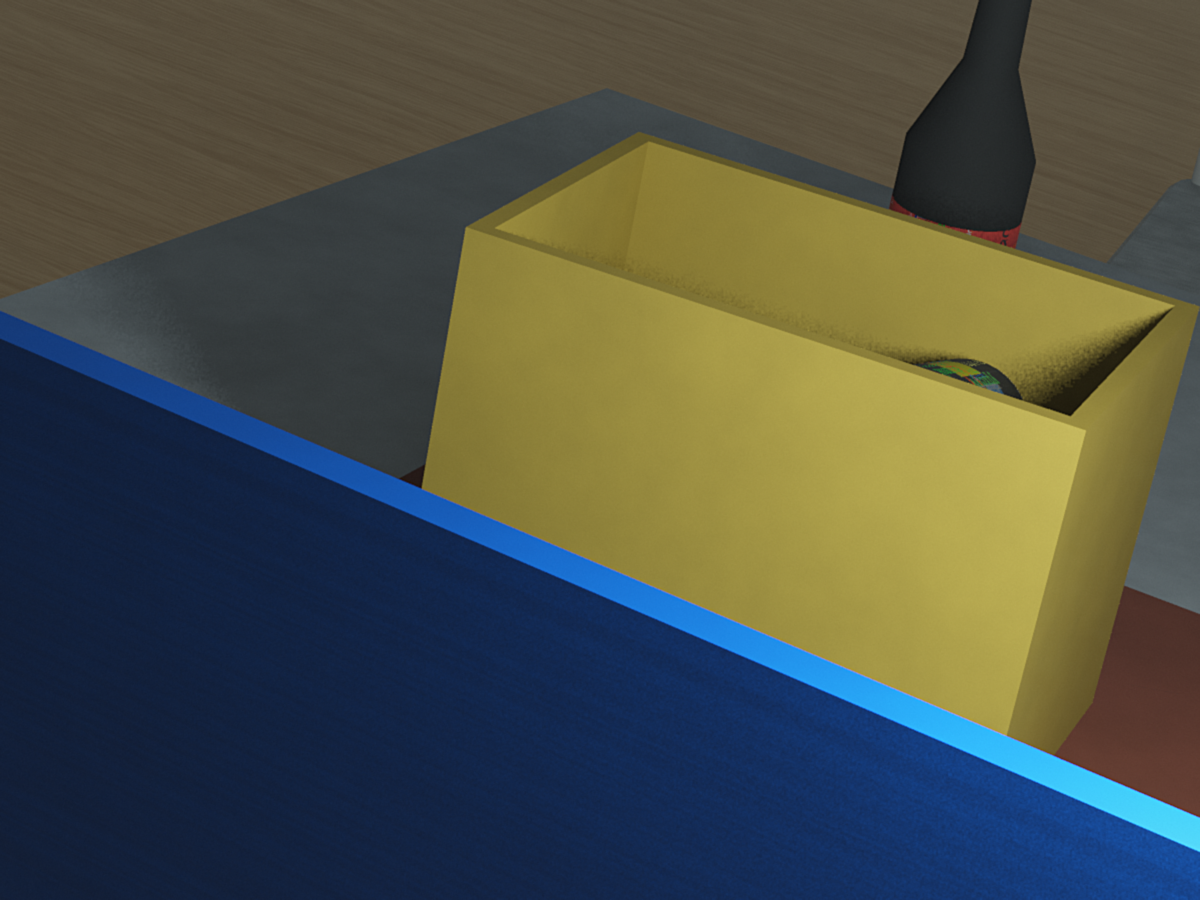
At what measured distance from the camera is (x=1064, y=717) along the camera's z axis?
5.096 ft

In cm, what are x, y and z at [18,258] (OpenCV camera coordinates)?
(-66.8, -22.0, 365.0)

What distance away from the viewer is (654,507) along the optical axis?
1458mm

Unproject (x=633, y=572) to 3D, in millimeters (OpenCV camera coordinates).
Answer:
(16, 57, 1473)

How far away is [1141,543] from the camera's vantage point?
1.816 m

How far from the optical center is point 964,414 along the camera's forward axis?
1.380 m

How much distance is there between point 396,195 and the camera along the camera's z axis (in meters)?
2.126

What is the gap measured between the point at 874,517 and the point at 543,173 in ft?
2.794

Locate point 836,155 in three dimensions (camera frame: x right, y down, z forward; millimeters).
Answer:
(338, -421, 4539)

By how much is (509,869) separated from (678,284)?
570 mm

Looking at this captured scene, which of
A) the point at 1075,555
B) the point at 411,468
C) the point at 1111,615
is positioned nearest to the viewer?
the point at 1075,555

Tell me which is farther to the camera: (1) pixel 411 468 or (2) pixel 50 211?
(2) pixel 50 211

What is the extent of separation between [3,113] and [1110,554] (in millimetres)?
2797

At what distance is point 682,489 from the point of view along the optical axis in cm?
144.9

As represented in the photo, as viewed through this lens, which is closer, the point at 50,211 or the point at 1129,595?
the point at 1129,595

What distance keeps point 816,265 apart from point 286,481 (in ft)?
1.756

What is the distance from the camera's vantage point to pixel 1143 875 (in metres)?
0.988

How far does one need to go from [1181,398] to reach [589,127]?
52.2 cm

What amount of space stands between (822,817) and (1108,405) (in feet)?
1.324

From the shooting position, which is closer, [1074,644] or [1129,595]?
[1074,644]

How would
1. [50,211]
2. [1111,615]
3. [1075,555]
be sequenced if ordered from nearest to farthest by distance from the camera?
[1075,555] → [1111,615] → [50,211]

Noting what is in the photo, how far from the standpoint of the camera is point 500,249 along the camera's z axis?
1450 mm

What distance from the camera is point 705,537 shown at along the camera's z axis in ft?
4.763
